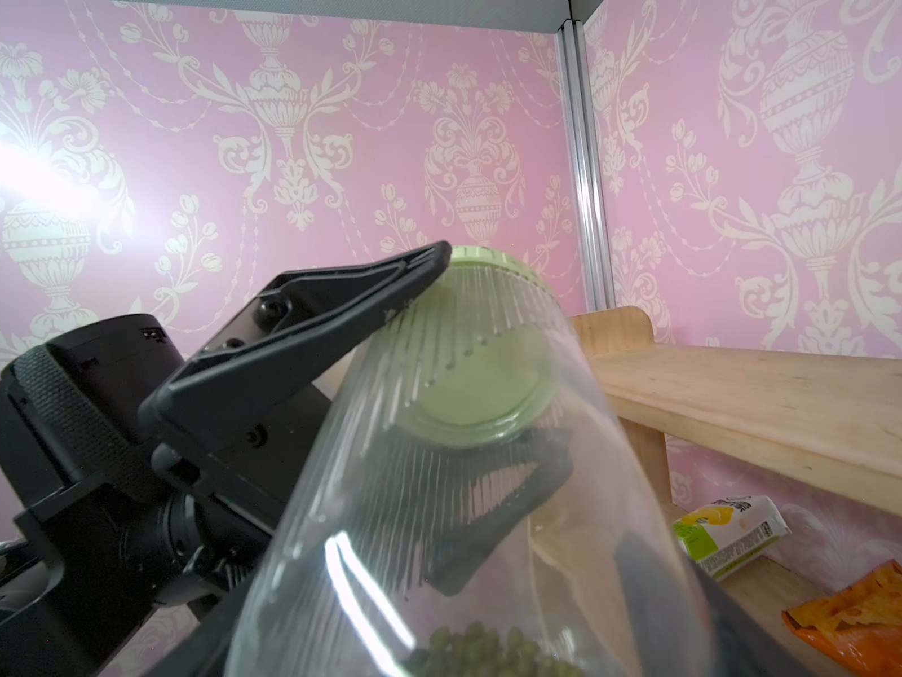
The end effector points straight at the orange snack bag at [896, 626] after shifting 29.8 centimetres right and 20.4 centimetres down.
